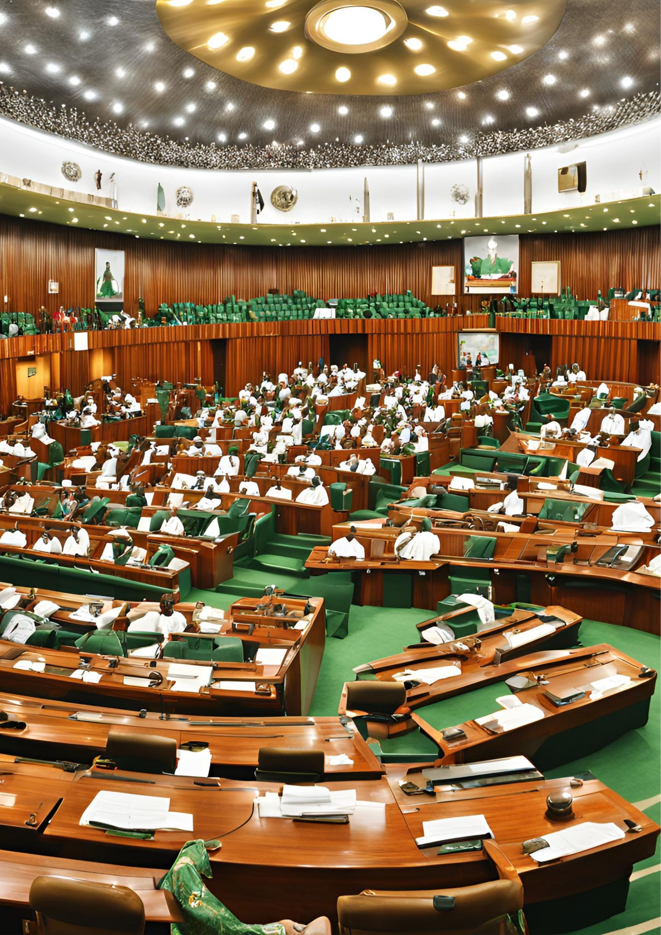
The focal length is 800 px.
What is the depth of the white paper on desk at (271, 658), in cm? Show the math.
Edge pixels: (255, 656), (284, 658)
Actual size ≈ 24.0 cm
Apparent size = √((284 − 255)² + (658 − 656)²) = 29 px
Distance = focal length × actual size ÷ apparent size = 800 × 24.0 ÷ 29 = 662.1 cm
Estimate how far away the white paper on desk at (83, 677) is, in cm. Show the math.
Edge pixels: (72, 672), (100, 679)
Actual size ≈ 22.4 cm
Apparent size = √((100 − 72)² + (679 − 672)²) = 29 px
Distance = focal length × actual size ÷ apparent size = 800 × 22.4 ÷ 29 = 617.9 cm
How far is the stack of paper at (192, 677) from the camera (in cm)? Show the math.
Edge pixels: (167, 676), (210, 680)
Actual size ≈ 34.1 cm
Apparent size = √((210 − 167)² + (680 − 676)²) = 43 px
Distance = focal length × actual size ÷ apparent size = 800 × 34.1 ÷ 43 = 634.4 cm
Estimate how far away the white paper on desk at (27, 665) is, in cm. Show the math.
Edge pixels: (14, 664), (45, 666)
Actual size ≈ 24.2 cm
Apparent size = √((45 − 14)² + (666 − 664)²) = 31 px
Distance = focal length × actual size ÷ apparent size = 800 × 24.2 ÷ 31 = 624.5 cm
